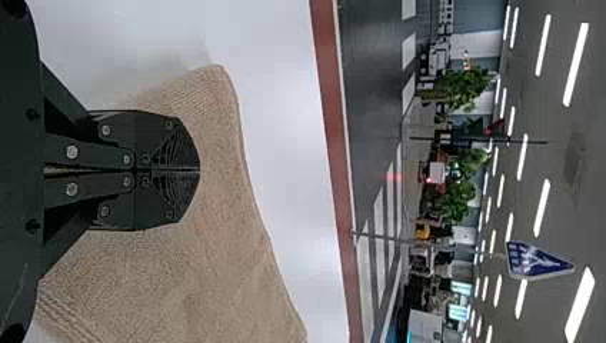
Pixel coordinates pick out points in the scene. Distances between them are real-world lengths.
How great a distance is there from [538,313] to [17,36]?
6.69 m

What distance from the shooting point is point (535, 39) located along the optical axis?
6.08 m

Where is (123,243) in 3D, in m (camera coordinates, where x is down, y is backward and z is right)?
(0.049, -0.205, -0.120)

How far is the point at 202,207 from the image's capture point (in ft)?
0.88

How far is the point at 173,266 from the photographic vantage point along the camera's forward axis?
0.24m

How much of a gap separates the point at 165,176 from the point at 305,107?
286 millimetres

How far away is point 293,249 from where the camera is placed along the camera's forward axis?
0.44m

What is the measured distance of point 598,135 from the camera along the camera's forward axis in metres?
3.52

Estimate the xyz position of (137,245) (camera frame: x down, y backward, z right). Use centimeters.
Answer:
(5.2, -21.4, -11.5)

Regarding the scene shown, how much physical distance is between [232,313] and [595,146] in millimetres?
4784

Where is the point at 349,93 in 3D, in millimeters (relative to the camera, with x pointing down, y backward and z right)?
(-765, -3090, 461)

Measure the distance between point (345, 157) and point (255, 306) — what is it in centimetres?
272.9

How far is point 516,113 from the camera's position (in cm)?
688.2

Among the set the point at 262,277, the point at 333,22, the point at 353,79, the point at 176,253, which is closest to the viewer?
the point at 176,253

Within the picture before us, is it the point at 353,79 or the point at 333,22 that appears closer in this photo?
the point at 333,22

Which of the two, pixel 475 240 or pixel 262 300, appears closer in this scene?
pixel 262 300

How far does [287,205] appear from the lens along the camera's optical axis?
0.41 meters

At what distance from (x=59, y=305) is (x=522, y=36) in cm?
855.2

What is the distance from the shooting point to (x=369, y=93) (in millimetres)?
3765

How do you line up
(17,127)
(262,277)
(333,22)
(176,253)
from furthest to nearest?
(333,22) > (262,277) > (176,253) > (17,127)

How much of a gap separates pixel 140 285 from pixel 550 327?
6.08 metres

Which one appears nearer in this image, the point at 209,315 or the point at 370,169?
the point at 209,315

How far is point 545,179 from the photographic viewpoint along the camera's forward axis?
206.43 inches
